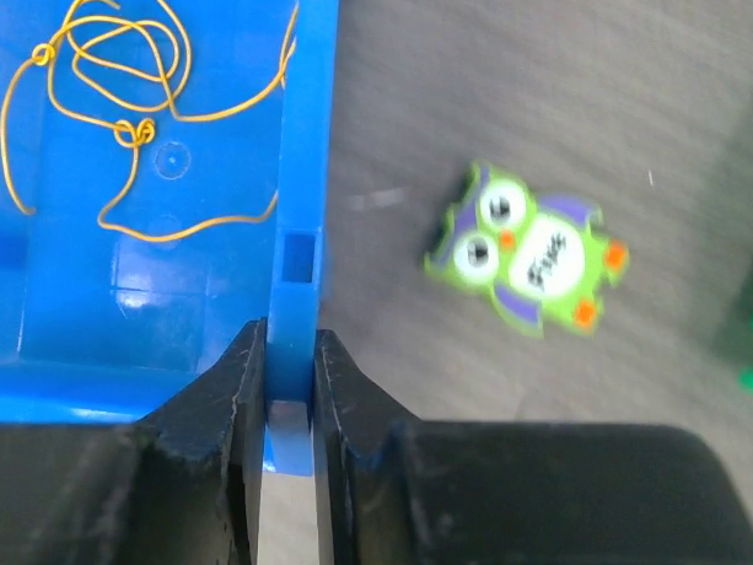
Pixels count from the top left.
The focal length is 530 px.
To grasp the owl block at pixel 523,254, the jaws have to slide right.
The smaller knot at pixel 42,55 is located 18.3 cm from the end effector's fingertips.
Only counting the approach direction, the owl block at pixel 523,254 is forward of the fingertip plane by 5.7 cm.
